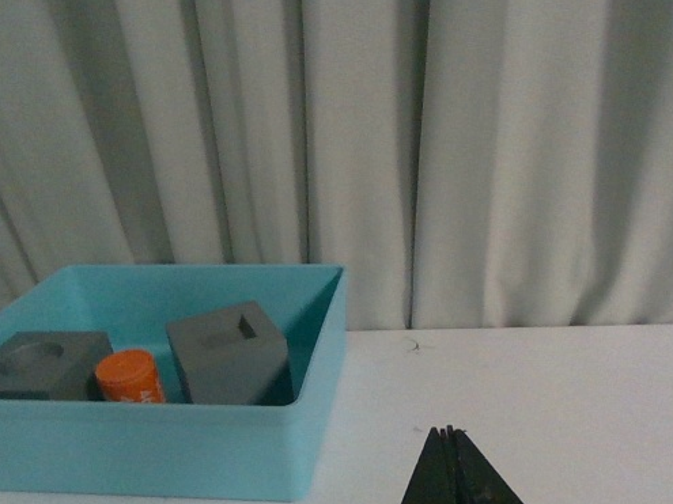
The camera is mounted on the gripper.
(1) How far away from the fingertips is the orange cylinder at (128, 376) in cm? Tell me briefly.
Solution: Something like 41.2 centimetres.
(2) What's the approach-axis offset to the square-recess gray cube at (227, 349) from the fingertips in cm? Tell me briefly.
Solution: The square-recess gray cube at (227, 349) is 32.1 centimetres ahead.
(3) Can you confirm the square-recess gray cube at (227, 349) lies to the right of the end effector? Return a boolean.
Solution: False
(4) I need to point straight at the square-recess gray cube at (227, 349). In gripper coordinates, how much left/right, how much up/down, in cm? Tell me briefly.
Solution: You'd move 14.4 centimetres left and 19.1 centimetres down.
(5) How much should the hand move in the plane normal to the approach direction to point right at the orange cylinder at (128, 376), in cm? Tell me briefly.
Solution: Move the gripper 21.9 centimetres left and 19.7 centimetres down.
